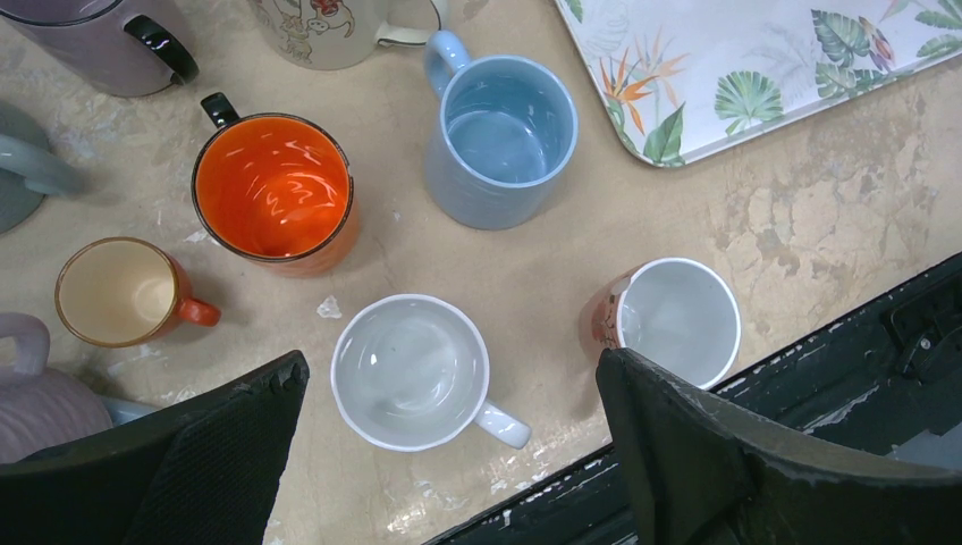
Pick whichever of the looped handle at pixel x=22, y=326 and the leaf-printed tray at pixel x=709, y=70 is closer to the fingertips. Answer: Go with the looped handle.
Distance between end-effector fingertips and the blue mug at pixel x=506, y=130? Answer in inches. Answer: Looks like 11.1 inches.
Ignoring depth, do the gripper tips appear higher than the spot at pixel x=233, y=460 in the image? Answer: Yes.
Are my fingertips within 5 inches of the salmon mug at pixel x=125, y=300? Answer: No.
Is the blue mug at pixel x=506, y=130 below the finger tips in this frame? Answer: No.
